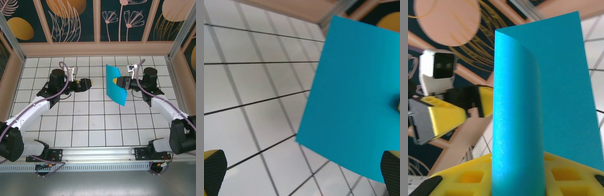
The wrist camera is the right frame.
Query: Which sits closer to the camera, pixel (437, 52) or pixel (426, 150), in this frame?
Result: Pixel (437, 52)
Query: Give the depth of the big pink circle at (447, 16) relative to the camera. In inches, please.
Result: 27.1 inches
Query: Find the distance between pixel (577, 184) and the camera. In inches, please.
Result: 2.2 inches
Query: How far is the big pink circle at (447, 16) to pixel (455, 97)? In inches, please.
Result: 22.0 inches
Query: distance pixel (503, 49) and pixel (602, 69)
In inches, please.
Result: 15.7 inches
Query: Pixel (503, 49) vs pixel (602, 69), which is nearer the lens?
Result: Pixel (503, 49)
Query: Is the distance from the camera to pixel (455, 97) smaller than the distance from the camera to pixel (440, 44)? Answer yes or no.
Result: Yes
